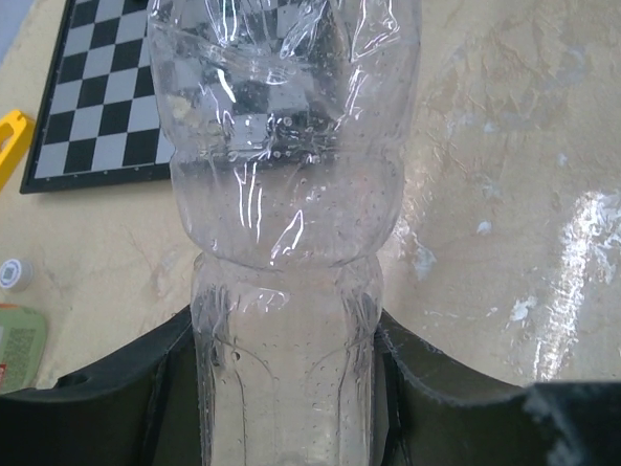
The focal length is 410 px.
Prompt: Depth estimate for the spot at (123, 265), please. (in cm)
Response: Maybe 36.5 cm.

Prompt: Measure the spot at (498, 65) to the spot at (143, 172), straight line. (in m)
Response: Estimated: 0.306 m.

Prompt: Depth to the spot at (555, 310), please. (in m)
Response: The camera is 0.255 m from the spot at (555, 310).

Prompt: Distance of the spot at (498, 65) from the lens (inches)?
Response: 12.2 in or so.

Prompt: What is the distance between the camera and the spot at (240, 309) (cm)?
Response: I'd say 8.3 cm.

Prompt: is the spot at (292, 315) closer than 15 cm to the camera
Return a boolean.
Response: true

